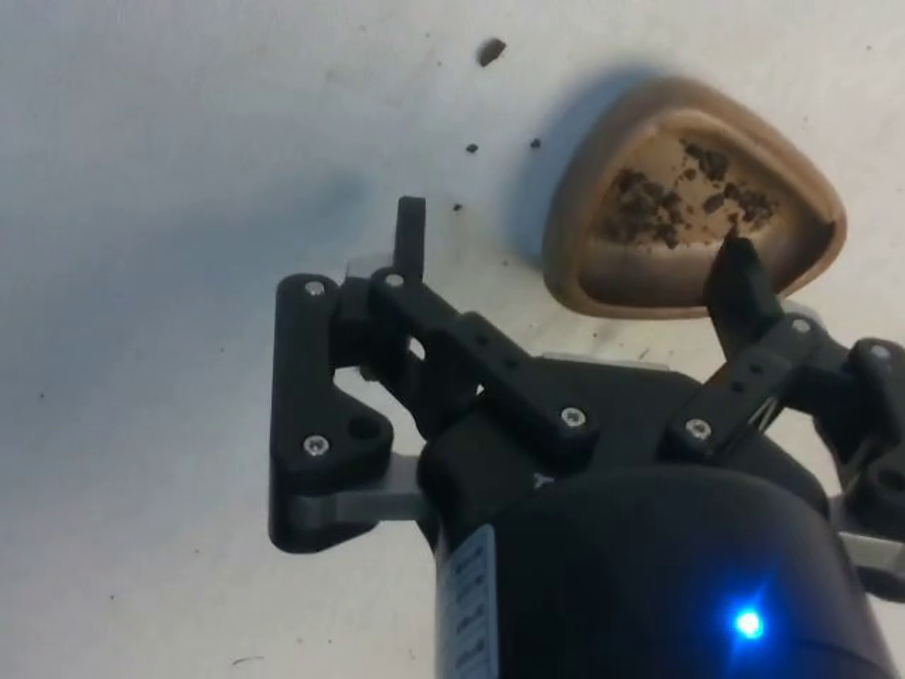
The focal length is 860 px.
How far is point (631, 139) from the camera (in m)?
0.24
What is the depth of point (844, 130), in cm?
26.7
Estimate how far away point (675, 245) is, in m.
0.28
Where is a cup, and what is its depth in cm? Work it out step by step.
Location: (690, 198)
Edges: (634, 318), (760, 118)
Span in the image = √((760 − 634)² + (318 − 118)²) = 236 px
Actual span ≈ 7.3 cm
Depth = focal length × actual span / span in the image = 860 × 7.3 / 236 = 26.6 cm
